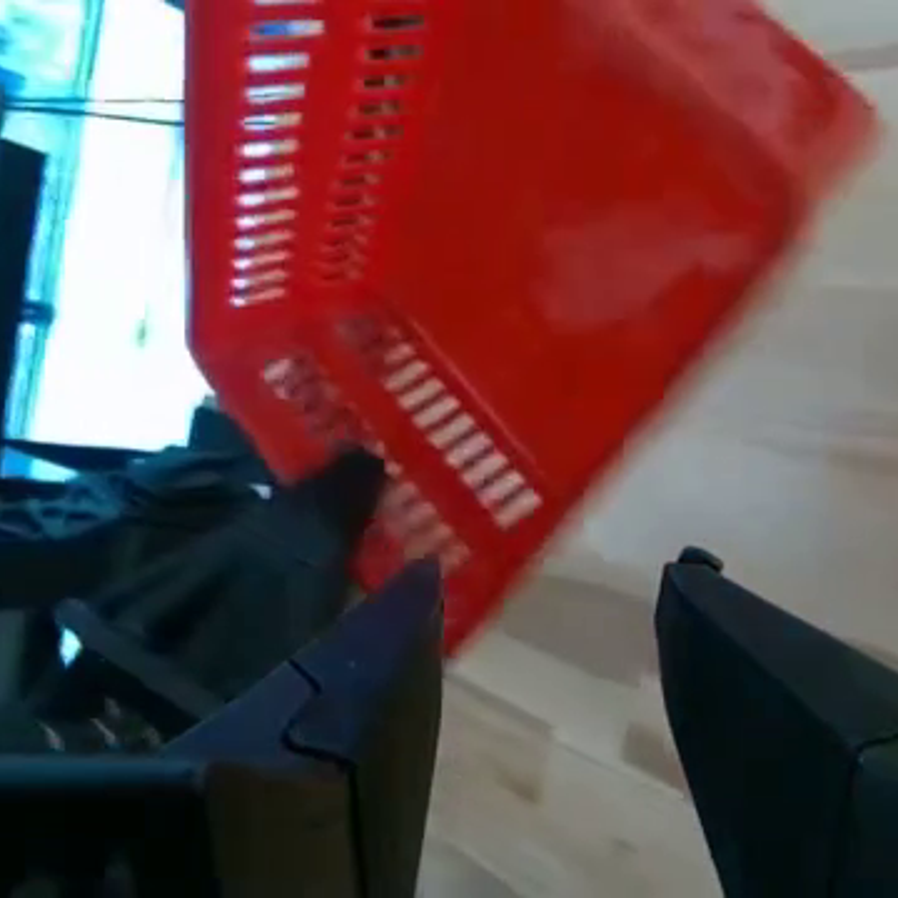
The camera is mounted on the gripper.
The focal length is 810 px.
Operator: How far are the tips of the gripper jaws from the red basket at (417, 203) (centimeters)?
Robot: 13.9
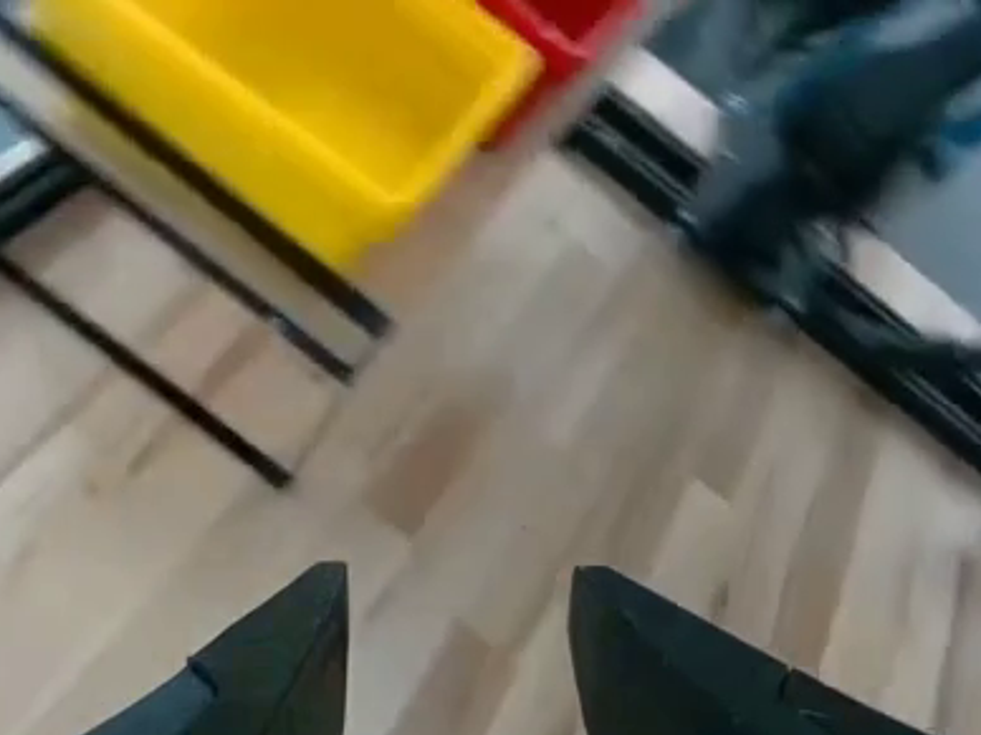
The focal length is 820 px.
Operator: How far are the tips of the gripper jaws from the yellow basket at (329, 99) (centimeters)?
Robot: 31.8
